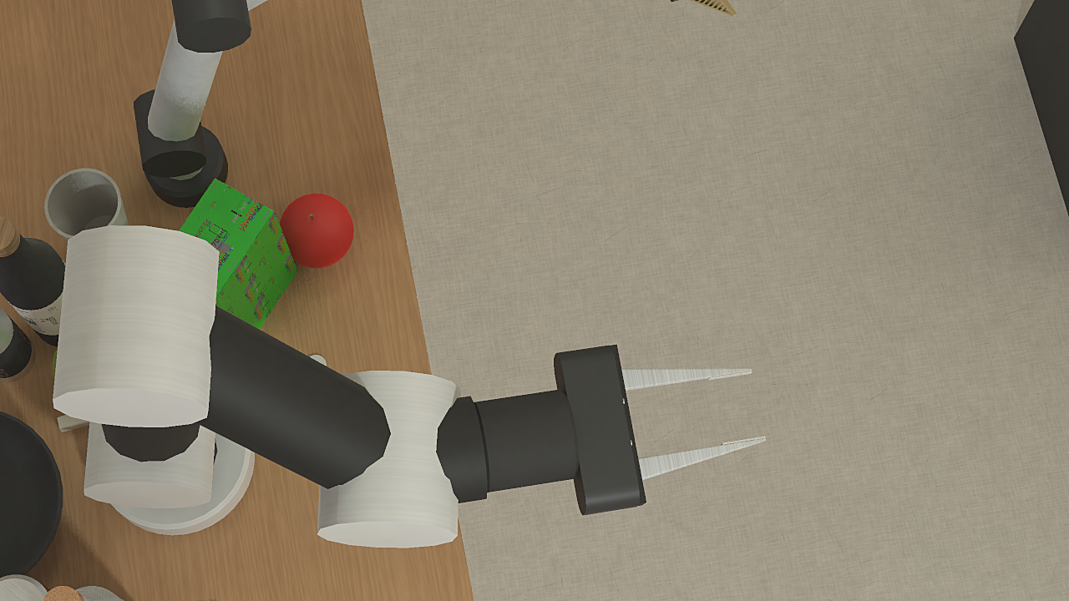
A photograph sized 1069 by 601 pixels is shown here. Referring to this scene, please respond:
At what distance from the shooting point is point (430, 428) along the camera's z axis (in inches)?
55.28

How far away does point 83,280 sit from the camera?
127.1 cm

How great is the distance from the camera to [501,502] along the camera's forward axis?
2.625 meters

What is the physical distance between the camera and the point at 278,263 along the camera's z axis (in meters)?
1.688

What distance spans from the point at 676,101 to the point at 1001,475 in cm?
74.3

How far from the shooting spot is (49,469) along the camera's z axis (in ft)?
5.462

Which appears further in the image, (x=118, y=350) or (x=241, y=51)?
(x=241, y=51)

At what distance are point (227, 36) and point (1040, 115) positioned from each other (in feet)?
5.472

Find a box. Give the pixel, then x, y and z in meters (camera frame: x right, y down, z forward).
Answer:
(243, 251), at (-0.253, -0.042, 1.590)

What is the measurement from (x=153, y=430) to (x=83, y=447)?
0.307 m

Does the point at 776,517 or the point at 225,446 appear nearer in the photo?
the point at 225,446

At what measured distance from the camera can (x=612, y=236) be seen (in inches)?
108.29

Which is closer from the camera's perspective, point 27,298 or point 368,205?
point 27,298

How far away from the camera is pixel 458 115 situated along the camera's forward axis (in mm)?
2813

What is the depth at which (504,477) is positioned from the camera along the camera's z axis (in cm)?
142.6

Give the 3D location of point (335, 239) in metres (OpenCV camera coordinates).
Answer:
(-0.186, -0.056, 1.708)

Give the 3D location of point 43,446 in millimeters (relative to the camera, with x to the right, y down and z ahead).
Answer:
(-445, 133, 1657)

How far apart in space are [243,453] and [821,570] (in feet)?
3.841
